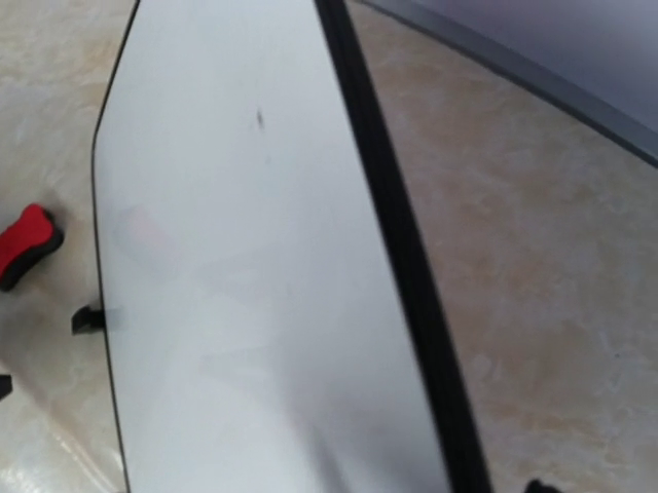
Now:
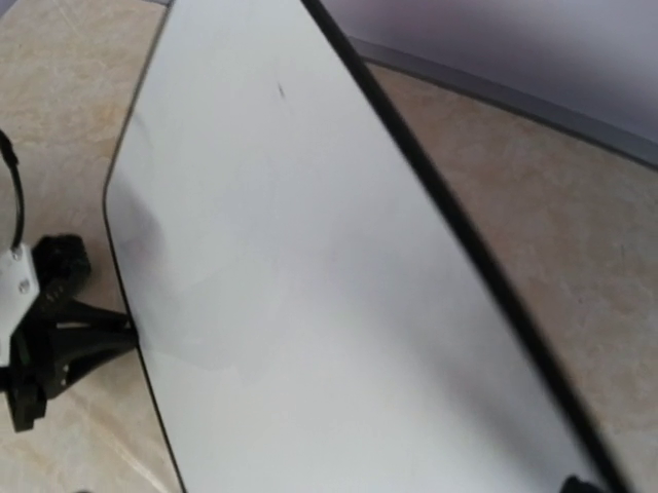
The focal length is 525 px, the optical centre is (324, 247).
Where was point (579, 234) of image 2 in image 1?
[628, 276]
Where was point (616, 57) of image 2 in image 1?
out of view
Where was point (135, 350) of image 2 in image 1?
[103, 343]
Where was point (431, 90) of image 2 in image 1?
[481, 74]
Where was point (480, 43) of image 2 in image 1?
[549, 28]
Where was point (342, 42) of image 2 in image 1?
moved
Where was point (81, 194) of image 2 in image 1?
[60, 147]
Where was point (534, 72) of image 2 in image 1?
[606, 73]
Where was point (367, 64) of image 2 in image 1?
[410, 30]
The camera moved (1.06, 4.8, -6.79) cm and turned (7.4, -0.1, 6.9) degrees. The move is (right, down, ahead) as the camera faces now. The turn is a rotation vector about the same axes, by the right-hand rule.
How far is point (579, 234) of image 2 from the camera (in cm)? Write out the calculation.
Same point in image 1: (628, 276)
Lens distortion: too large to triangulate
Estimated depth ≈ 40.0 cm
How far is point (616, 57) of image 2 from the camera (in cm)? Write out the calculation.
Same point in image 1: out of view, so can't triangulate
Estimated depth ≈ 37.5 cm
